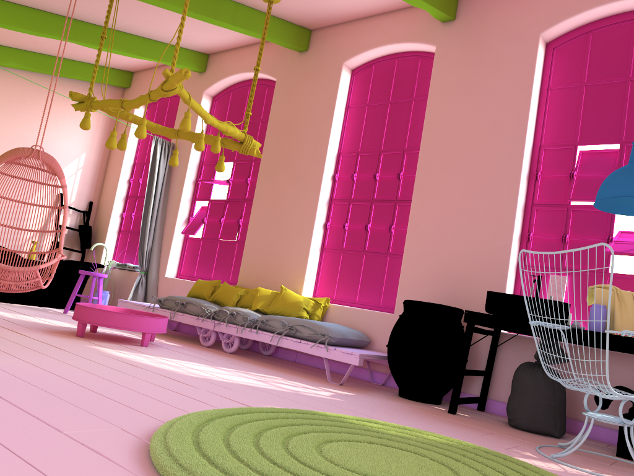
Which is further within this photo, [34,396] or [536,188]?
[536,188]

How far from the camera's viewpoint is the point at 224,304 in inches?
250

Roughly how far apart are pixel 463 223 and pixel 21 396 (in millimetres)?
4010

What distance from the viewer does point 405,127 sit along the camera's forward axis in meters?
6.16

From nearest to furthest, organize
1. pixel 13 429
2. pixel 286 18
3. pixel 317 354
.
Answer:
1. pixel 13 429
2. pixel 317 354
3. pixel 286 18

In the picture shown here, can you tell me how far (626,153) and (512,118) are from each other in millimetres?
1021

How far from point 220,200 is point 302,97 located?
1.94 metres

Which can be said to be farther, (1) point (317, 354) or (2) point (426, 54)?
(2) point (426, 54)

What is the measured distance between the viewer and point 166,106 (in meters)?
9.17

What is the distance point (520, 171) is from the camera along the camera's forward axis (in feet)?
16.5

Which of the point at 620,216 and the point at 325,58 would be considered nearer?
the point at 325,58

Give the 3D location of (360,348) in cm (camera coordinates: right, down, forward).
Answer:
(45, 106, 563)

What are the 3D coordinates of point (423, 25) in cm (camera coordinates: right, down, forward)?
(117, -240, 603)

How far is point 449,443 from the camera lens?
285 centimetres

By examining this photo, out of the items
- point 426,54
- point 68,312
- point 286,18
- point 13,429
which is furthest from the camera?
point 68,312

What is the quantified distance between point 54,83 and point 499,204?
7.27 metres

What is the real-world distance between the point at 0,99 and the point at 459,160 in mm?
6812

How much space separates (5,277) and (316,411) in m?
3.08

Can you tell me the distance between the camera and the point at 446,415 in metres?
4.15

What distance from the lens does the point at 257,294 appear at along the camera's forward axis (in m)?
6.08

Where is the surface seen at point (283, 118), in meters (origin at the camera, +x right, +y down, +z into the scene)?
(-0.44, -1.62, 7.08)

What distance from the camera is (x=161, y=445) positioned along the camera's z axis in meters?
1.98

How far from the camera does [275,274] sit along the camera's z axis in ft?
21.7
